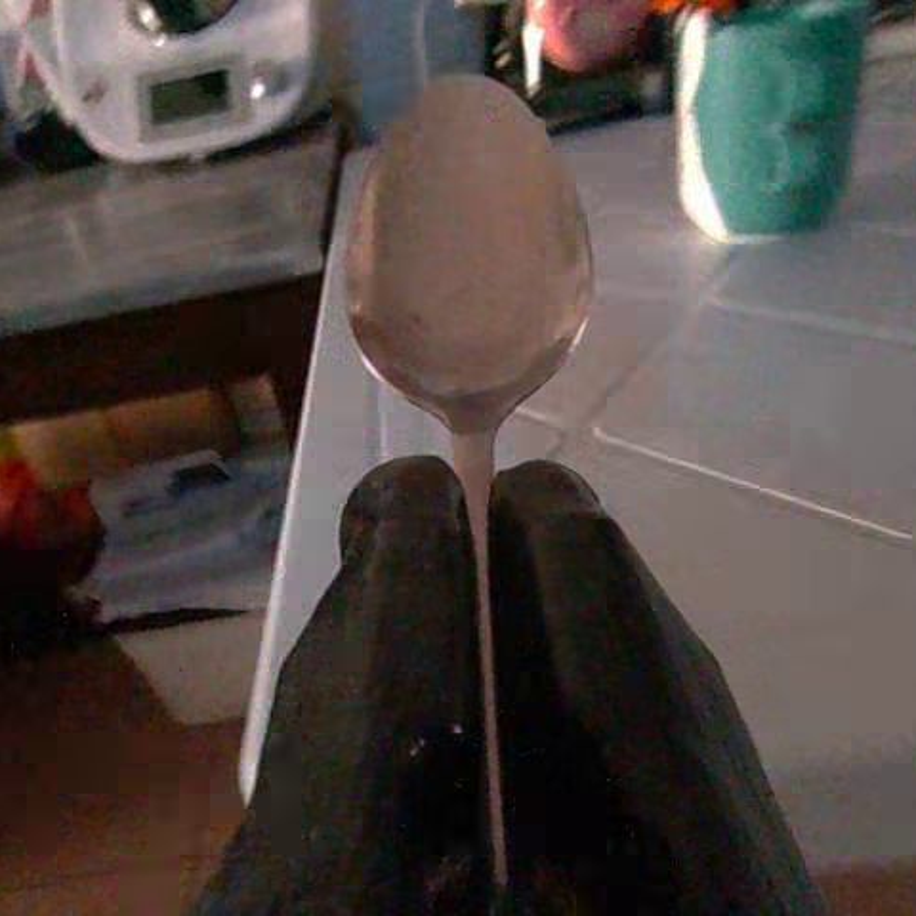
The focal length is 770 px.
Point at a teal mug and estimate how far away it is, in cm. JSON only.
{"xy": [762, 117], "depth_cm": 31.9}
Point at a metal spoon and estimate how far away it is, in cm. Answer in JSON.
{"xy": [470, 260], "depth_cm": 11.9}
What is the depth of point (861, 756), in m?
0.14
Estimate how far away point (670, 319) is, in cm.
30.4
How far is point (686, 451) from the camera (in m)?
0.23
